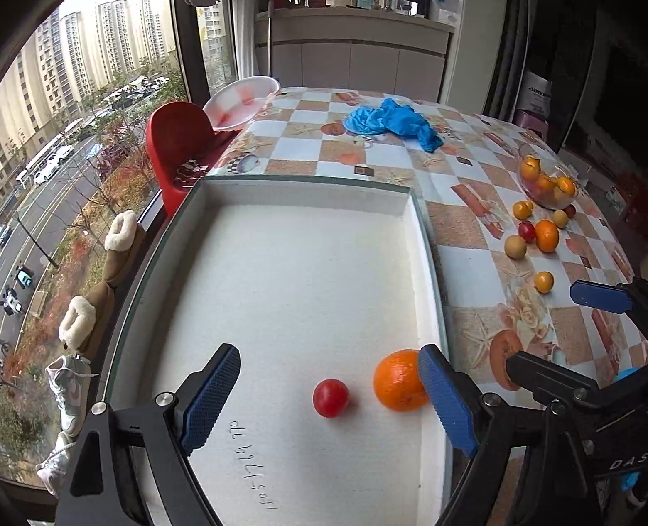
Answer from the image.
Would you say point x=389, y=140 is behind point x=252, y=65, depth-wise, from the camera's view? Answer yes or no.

No

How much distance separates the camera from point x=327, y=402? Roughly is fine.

13cm

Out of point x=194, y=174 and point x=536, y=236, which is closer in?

Point x=536, y=236

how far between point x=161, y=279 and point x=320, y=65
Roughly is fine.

158cm

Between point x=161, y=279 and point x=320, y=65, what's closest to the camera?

Point x=161, y=279

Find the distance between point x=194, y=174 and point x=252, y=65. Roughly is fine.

100cm

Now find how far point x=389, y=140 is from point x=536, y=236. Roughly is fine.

25cm

